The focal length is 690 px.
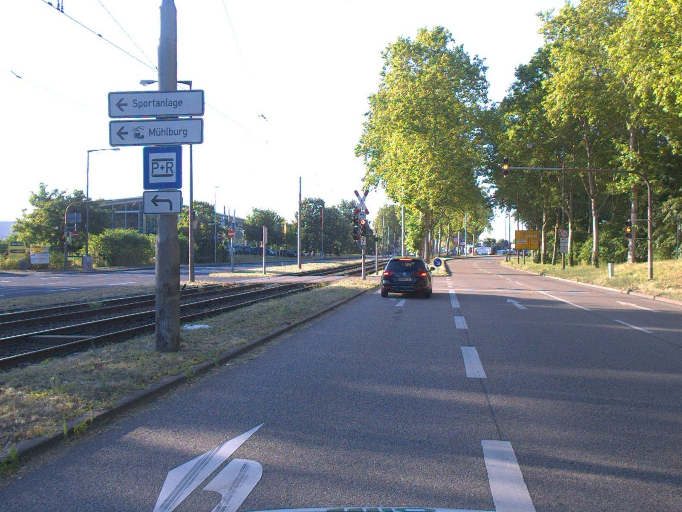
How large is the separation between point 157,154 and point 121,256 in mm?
60973

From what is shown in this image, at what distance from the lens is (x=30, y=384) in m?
7.18

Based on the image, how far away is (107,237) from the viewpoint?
68.7 metres

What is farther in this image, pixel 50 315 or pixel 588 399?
pixel 50 315

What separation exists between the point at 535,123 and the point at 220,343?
166 feet

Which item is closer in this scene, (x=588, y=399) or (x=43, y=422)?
(x=43, y=422)

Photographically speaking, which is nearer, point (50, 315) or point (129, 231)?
point (50, 315)

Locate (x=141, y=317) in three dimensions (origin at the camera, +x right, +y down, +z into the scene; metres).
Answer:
(-4.94, 1.44, 17.05)

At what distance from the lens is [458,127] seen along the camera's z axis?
184ft

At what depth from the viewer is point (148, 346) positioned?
10614 millimetres

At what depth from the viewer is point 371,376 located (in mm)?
8745

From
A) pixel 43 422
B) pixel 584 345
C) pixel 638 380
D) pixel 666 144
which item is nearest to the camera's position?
pixel 43 422

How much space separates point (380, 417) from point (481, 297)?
19473 mm

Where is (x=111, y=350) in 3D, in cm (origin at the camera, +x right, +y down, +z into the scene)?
(-337, 132, 1016)

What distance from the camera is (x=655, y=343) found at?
1237 cm

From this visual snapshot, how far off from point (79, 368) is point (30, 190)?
5924 centimetres

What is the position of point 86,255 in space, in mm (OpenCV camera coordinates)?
(-22209, -15, 60220)

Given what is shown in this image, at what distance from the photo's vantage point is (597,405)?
23.6 ft

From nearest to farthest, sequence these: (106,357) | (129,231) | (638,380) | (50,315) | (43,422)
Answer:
(43,422), (638,380), (106,357), (50,315), (129,231)

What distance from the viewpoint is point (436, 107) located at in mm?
56224

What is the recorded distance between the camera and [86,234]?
6236 centimetres

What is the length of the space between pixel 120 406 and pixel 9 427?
110 cm

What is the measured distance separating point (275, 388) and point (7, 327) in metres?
9.52
